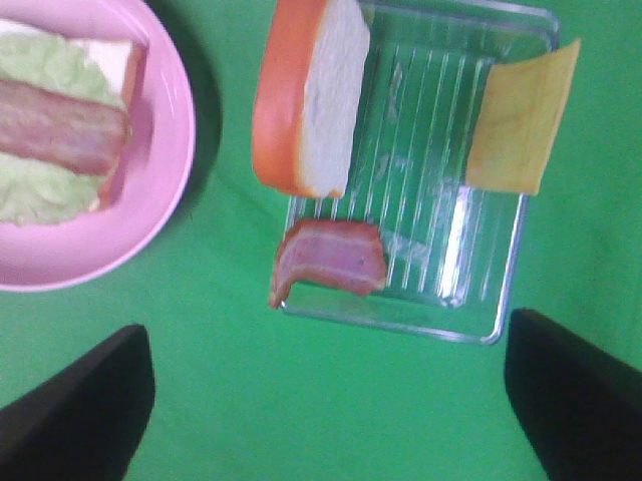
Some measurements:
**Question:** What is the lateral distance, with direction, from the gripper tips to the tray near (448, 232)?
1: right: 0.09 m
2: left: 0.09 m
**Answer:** 1: right: 0.09 m

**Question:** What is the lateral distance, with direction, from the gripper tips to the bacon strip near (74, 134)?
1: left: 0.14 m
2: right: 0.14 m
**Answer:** 1: left: 0.14 m

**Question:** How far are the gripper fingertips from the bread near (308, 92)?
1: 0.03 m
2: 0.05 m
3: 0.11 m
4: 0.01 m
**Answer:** 3: 0.11 m

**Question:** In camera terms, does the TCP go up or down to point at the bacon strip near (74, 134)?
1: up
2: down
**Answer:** 1: up

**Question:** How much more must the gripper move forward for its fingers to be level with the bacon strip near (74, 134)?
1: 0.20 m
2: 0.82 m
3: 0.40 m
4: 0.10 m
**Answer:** 1: 0.20 m

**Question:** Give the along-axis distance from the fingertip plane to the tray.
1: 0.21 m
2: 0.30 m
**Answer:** 1: 0.21 m

